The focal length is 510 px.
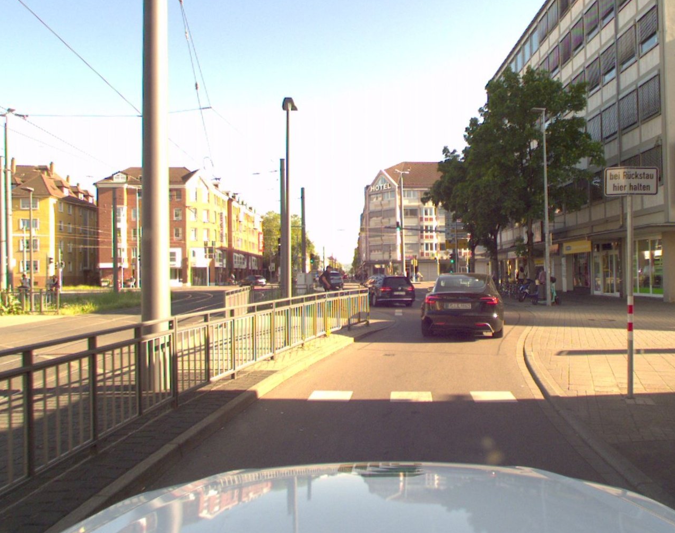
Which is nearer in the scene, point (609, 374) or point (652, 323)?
point (609, 374)

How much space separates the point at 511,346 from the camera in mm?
10185

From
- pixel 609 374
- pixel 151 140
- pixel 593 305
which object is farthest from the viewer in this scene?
pixel 593 305

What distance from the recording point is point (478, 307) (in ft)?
34.5

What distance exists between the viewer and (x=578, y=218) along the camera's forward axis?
29995 mm

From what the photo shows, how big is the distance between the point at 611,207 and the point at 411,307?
12.9 metres

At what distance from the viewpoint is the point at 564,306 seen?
68.5ft

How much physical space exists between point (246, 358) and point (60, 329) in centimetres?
926

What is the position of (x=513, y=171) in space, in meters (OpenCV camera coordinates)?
(9.27, -4.92, 26.32)

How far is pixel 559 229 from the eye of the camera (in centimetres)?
3314

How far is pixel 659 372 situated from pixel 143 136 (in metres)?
7.67

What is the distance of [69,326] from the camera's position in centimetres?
1572

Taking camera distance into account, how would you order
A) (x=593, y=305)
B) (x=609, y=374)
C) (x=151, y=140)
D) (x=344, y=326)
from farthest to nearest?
(x=593, y=305), (x=344, y=326), (x=609, y=374), (x=151, y=140)

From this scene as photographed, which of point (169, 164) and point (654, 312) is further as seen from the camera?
point (654, 312)

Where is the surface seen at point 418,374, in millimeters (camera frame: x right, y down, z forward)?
(1207, 1557, 7477)

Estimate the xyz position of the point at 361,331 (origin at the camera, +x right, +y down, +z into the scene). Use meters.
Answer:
(0.60, 1.51, 12.08)

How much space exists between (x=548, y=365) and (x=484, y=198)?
1734 cm

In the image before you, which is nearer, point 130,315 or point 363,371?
point 363,371

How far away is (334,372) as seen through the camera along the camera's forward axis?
7768 millimetres

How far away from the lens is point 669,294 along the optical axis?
68.8 ft

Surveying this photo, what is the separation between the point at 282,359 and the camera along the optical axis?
8.42 m

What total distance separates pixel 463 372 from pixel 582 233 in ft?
84.5

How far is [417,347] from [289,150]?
14.8 feet
